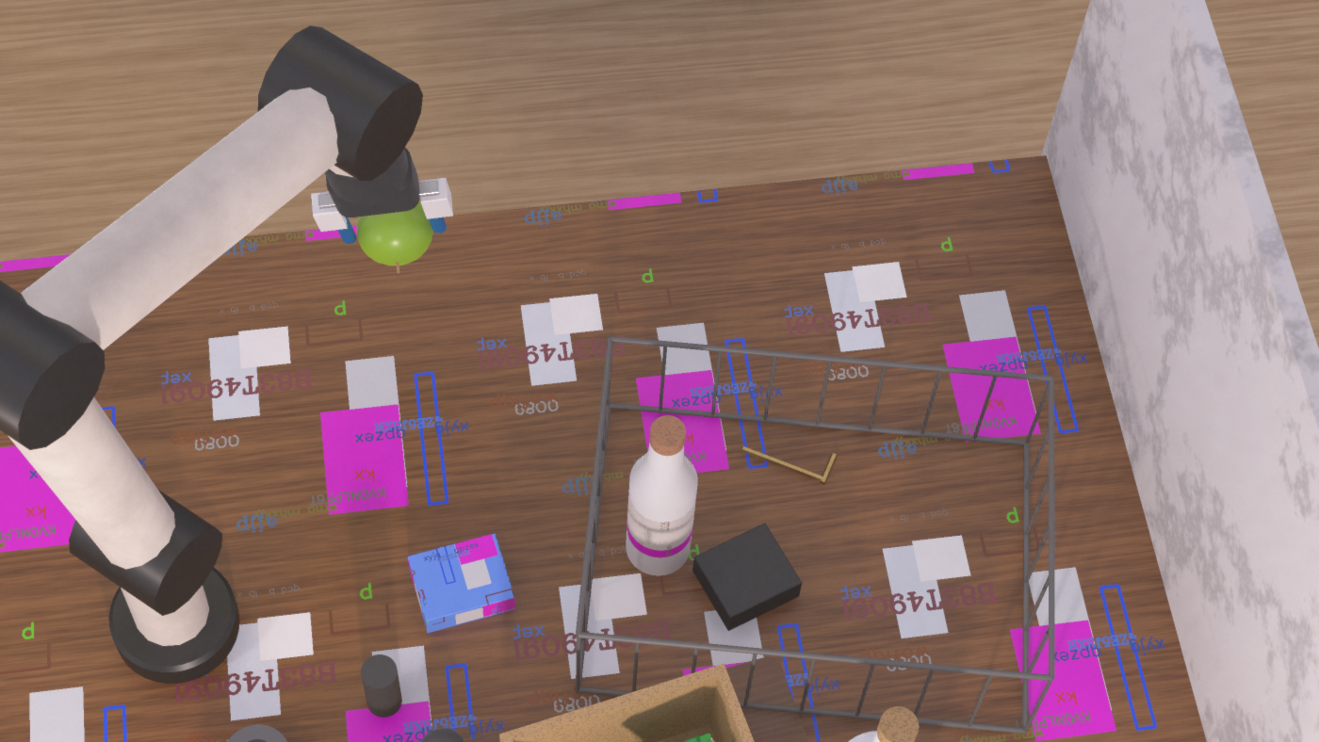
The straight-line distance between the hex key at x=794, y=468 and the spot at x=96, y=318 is 0.80 m.
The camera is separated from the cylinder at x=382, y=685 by 1.99 m.
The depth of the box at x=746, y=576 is 2.10 m.
